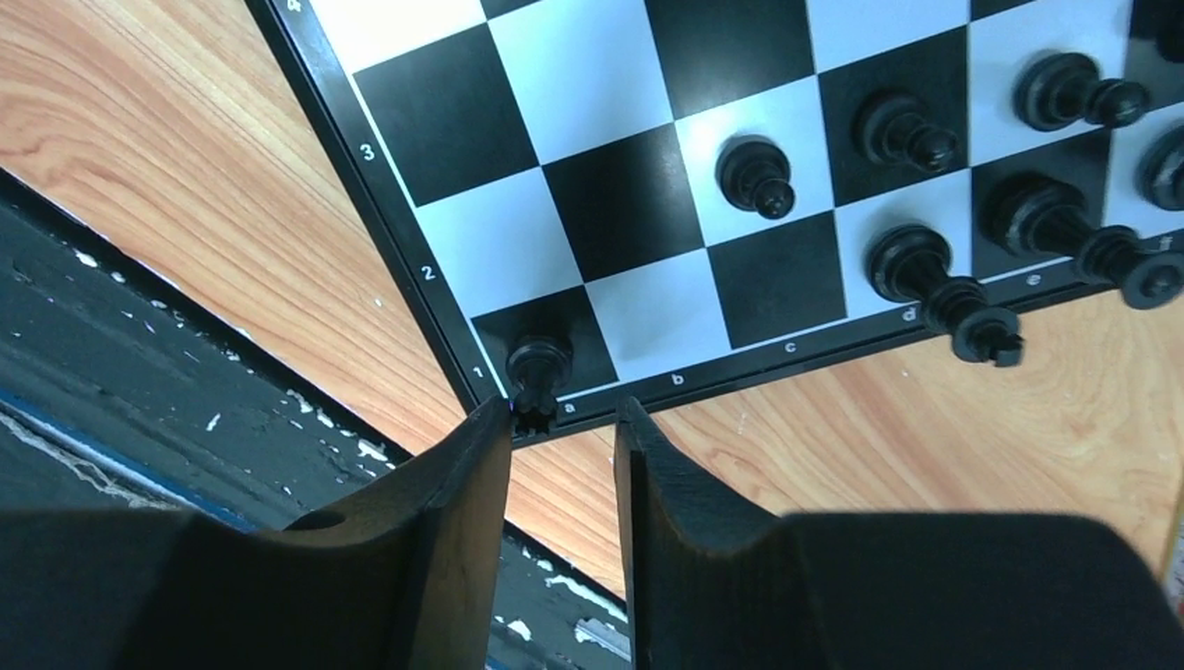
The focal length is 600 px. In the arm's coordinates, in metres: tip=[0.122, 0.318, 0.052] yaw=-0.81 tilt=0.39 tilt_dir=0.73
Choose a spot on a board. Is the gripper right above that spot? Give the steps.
Board: pixel (528, 122)
Where the gripper would land: (562, 403)
Gap right in the image ≈ -0.007 m
Gap up in the image ≈ 0.066 m
Image right, in the arm's axes = (cos(yaw), sin(yaw)) = (cos(-0.81), sin(-0.81)) = (0.689, -0.724)
Image up, in the arm's axes = (-sin(yaw), cos(yaw)) = (0.724, 0.689)
Move = gap right × image right + gap up × image up = -0.007 × (0.689, -0.724) + 0.066 × (0.724, 0.689) = (0.043, 0.051) m
Goal = tip + move = (0.122, 0.318) + (0.043, 0.051) = (0.165, 0.369) m
Length of the move = √(0.043² + 0.051²) = 0.067 m
Lined up (within 0.02 m)? 0.067 ≥ 0.02, so no
